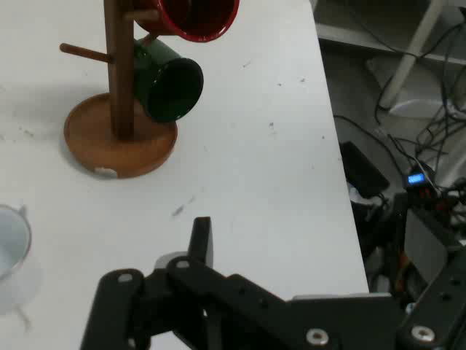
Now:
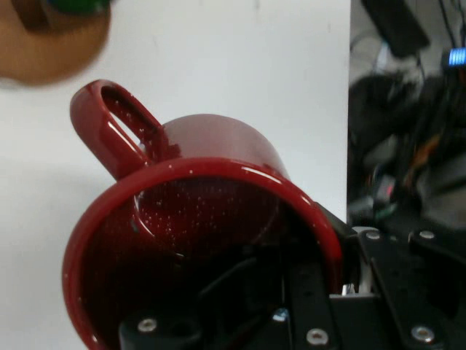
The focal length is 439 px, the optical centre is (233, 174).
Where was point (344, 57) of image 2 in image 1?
[336, 162]
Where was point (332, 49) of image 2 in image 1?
[326, 157]
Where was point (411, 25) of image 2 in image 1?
[368, 174]
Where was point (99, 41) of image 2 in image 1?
[168, 153]
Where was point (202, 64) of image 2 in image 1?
[239, 167]
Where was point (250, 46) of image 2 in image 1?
[270, 156]
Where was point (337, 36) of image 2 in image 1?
[328, 150]
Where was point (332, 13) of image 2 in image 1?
[322, 137]
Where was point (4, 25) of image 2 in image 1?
[101, 143]
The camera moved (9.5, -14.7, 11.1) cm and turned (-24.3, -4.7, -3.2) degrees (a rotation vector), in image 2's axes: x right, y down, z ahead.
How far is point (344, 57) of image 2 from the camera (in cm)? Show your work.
In image 1: (336, 162)
Lens distortion: small
With the camera's turn undone = (336, 162) rotated by (24.3, 4.7, 3.2) degrees = (395, -34)
Disparity in y = -34 - 57 = -91 px
Pixels from centre = -34 - 174 = -208 px
Depth = (focal length · move down - pixels from centre · move ahead) / disparity = (439 · (-14.7) - (-208) · 11.1) / (-91) = (-6453.3 - (-2308.8)) / (-91) = -4144.5 / (-91) = 45.5 cm
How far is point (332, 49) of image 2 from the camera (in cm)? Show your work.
In image 1: (326, 157)
Lens distortion: small
With the camera's turn undone = (326, 157) rotated by (24.3, 4.7, 3.2) degrees = (385, -40)
Disparity in y = -40 - 49 = -89 px
Pixels from centre = -40 - 174 = -214 px
Depth = (focal length · move down - pixels from centre · move ahead) / disparity = (439 · (-14.7) - (-214) · 11.1) / (-89) = (-6453.3 - (-2375.4)) / (-89) = -4077.9 / (-89) = 45.8 cm
